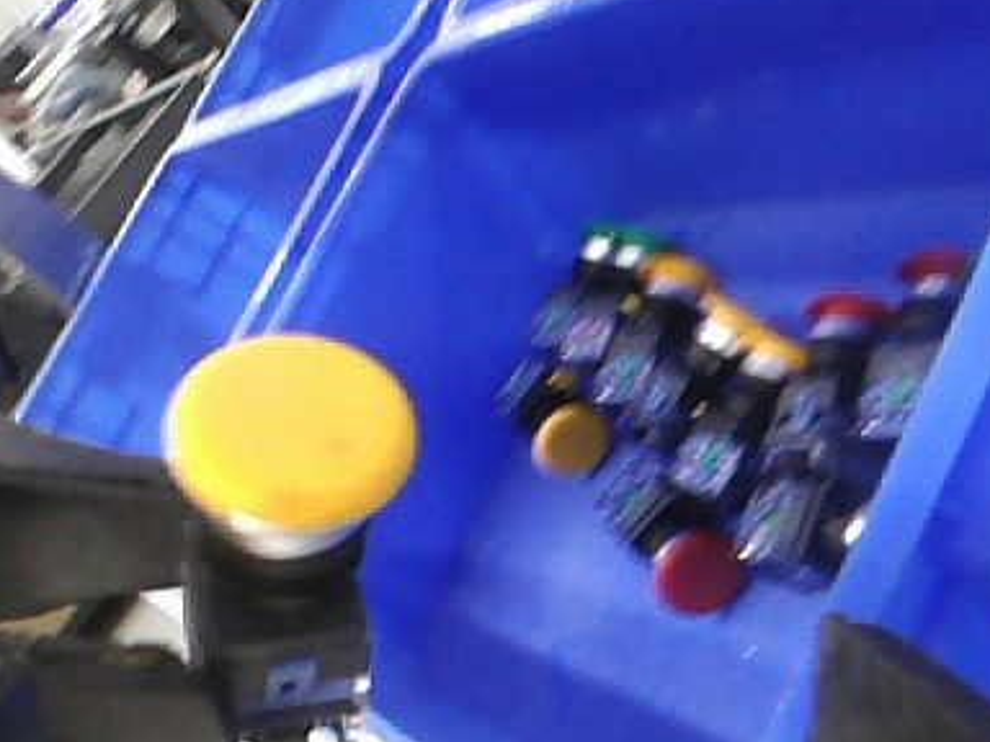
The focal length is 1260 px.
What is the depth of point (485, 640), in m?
0.65
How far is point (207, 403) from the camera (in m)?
0.19
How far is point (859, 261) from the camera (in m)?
0.56
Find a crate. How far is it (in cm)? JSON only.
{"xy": [862, 63], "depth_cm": 51.1}
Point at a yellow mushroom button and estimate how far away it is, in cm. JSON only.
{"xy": [290, 428], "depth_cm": 19.3}
